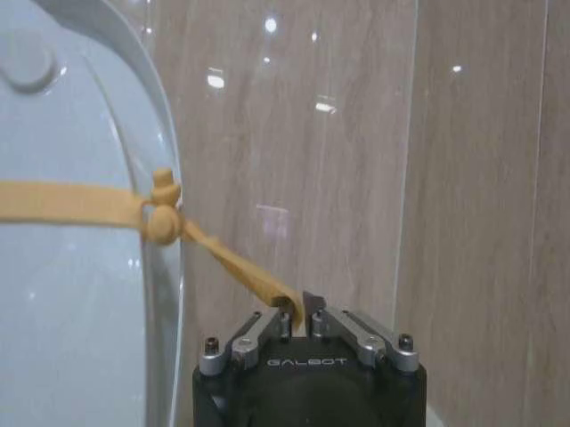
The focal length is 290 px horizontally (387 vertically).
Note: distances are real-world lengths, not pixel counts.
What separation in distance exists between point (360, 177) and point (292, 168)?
15.6 cm

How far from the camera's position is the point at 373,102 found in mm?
663

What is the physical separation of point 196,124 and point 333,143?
305 millimetres

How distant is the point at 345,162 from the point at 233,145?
251 mm

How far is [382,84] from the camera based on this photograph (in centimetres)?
66.8

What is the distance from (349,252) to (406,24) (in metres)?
0.429

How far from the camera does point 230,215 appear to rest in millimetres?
627

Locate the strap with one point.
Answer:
[236, 264]

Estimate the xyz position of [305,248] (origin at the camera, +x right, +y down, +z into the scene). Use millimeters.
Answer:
(41, 51, 639)

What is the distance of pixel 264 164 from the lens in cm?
63.5

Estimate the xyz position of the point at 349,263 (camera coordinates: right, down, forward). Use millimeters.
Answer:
(141, 78, 647)

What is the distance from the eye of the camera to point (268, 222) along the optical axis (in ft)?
2.073

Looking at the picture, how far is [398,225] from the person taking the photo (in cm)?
65.9

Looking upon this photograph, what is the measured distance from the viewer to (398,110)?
26.28 inches

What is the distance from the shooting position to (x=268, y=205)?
63.3cm
